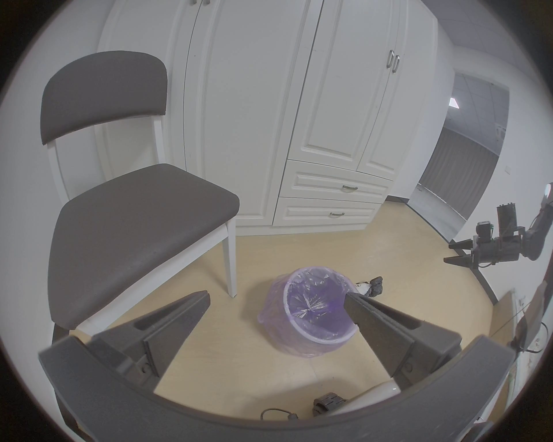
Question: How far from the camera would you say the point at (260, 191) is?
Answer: 66.1 centimetres.

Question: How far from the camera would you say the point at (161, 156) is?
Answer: 39.6 centimetres.

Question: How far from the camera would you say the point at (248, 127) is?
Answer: 47.5 centimetres.

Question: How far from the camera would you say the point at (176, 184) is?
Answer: 29.9 centimetres.

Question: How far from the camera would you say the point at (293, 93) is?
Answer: 42.7 centimetres.

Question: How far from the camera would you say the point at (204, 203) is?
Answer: 26.6 centimetres.

